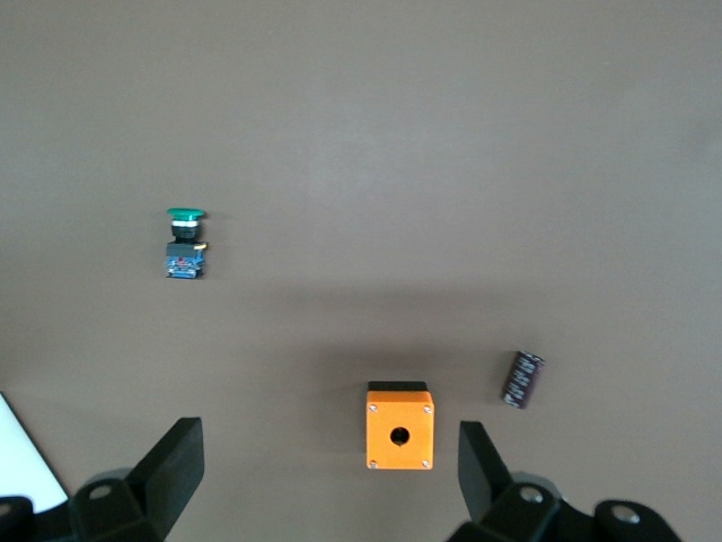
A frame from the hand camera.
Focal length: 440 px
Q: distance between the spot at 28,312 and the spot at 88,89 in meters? 0.279 meters.
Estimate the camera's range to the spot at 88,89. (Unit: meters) 0.497 meters.
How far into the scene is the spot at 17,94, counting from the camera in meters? 0.499 meters.
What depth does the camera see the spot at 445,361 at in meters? 0.532 meters.
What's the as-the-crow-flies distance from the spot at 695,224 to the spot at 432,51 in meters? 0.365 meters.
